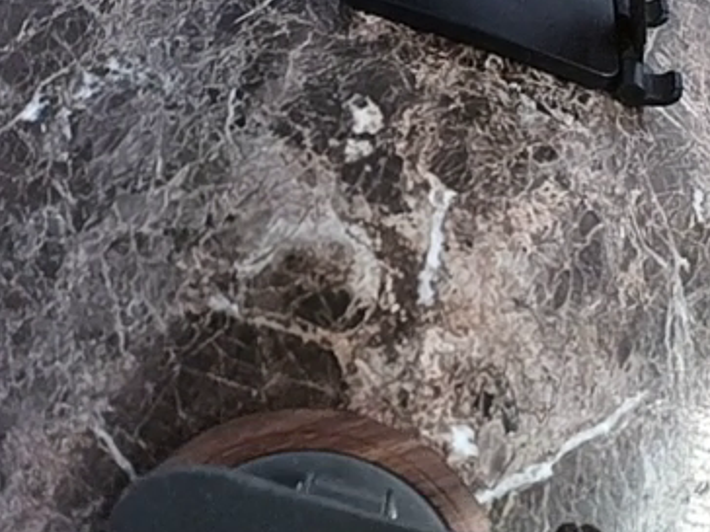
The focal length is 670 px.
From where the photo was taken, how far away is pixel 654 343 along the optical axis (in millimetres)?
199

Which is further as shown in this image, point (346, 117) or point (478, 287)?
point (346, 117)

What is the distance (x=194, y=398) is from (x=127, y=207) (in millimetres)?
60

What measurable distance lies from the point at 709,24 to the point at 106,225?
303mm

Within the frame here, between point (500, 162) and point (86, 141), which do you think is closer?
point (86, 141)

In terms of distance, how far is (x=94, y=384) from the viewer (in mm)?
160

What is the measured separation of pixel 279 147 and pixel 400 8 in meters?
0.080

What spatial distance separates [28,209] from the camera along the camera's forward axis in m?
0.178

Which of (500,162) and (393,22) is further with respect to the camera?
(393,22)

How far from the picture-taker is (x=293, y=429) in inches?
6.29

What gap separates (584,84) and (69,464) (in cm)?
22.4

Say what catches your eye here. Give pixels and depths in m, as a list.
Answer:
- wooden disc (313, 439): 0.157 m

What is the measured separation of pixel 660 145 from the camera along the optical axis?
24.3 cm

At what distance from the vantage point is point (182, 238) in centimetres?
18.5

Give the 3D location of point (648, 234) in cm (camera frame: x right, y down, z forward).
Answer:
(10.3, -1.0, 22.0)

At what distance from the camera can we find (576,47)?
0.247 metres

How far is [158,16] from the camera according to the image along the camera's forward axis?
8.82 inches

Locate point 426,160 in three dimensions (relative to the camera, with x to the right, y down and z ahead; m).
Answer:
(0.023, -0.034, 0.215)
